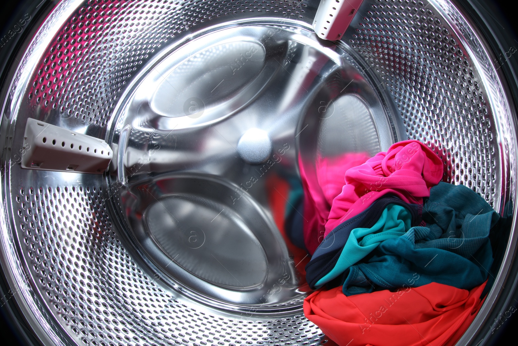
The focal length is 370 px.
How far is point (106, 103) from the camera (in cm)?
50.8
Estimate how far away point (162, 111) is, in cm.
54.4
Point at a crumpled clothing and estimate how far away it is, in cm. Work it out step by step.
Location: (432, 247)
Edge pixels: (343, 292), (497, 215)
Apparent span = sqrt((497 - 343)^2 + (292 - 215)^2) = 172 px
True span: about 19.0 cm
Depth = focal length * true span / apparent span = 370 * 19.0 / 172 = 40.9 cm
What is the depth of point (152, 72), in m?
0.55
